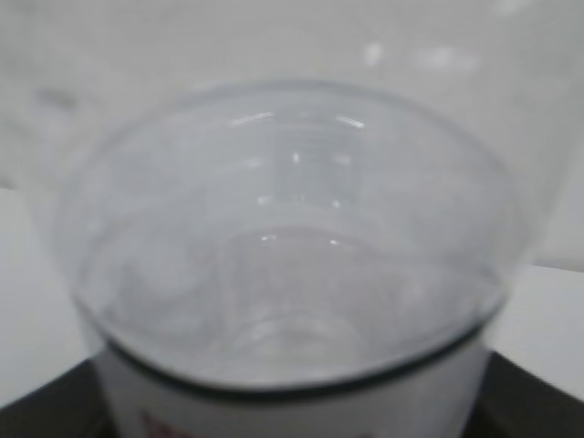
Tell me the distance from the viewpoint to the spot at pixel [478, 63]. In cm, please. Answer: about 32.8 centimeters
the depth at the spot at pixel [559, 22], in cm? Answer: about 29.8 centimeters
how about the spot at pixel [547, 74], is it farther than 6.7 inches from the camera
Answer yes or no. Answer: yes
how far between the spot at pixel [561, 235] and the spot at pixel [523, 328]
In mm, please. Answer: about 101 millimeters
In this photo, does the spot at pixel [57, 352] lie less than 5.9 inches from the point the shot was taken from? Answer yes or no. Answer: no
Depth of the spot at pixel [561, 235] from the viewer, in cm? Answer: about 36.9 centimeters
